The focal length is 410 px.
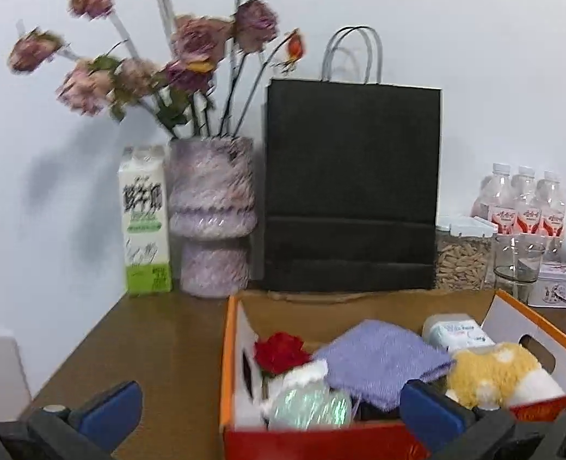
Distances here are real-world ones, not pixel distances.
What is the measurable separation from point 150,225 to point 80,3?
35.0 cm

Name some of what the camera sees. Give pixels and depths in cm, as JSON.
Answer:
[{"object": "purple cloth", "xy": [378, 360], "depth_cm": 36.0}, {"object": "white wipes tub", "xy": [454, 333], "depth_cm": 39.6}, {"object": "black paper bag", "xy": [351, 185], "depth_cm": 57.3}, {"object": "milk carton", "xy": [144, 224], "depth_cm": 59.8}, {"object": "yellow plush toy", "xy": [495, 373], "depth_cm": 30.9}]

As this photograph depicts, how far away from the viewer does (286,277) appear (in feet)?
1.941

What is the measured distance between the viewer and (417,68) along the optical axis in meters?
0.636

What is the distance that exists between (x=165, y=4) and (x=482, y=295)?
1.864ft

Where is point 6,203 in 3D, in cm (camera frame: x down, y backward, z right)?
(-7.3, -69.2, -56.0)

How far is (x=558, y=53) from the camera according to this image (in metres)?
0.615

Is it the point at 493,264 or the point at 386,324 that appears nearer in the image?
the point at 386,324

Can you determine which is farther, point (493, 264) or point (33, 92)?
point (33, 92)

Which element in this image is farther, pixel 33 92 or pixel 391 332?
pixel 33 92

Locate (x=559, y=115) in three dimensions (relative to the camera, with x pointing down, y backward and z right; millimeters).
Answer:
(-243, -642, 538)

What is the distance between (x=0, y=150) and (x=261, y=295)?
0.645 meters

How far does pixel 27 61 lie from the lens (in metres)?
0.447

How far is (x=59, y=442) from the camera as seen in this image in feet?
0.226

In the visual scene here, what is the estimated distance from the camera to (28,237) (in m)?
0.706

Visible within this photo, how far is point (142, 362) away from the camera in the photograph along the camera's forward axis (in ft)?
1.356

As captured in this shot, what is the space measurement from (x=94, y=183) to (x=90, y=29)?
0.298 metres

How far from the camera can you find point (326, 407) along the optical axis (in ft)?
0.909
